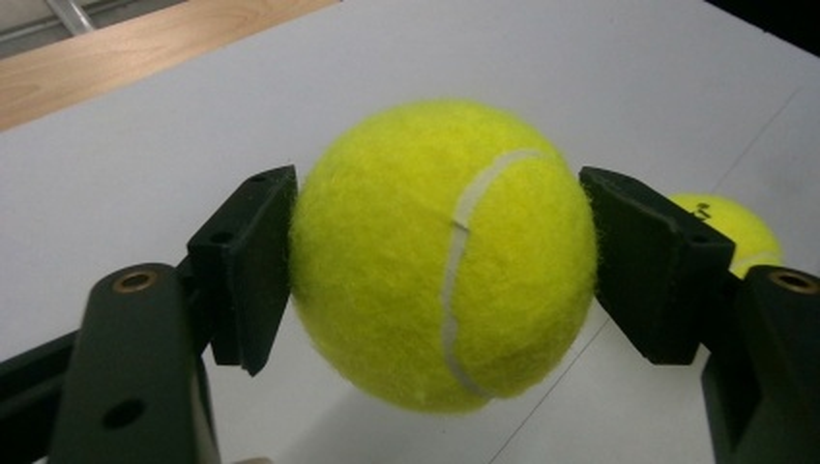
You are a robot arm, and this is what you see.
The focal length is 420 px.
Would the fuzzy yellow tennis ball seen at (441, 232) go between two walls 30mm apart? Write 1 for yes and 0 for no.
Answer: 0
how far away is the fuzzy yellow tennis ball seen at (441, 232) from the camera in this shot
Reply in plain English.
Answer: Along the camera's viewing axis, the fuzzy yellow tennis ball seen at (441, 232) is 7.7cm out.
